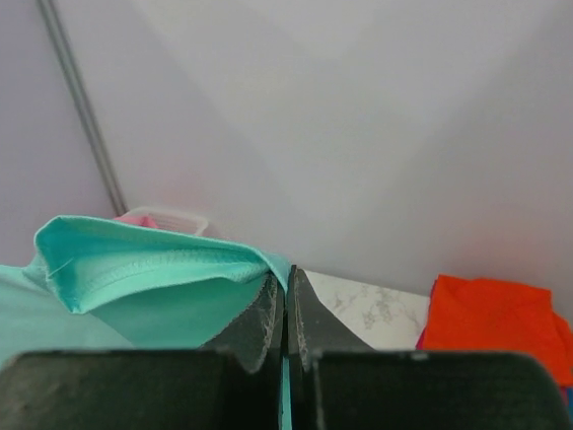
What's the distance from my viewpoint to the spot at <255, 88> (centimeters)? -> 81.0cm
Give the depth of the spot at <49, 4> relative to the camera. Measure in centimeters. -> 89.5cm
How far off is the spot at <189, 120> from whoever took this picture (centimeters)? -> 92.0cm
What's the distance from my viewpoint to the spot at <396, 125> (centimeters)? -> 73.2cm
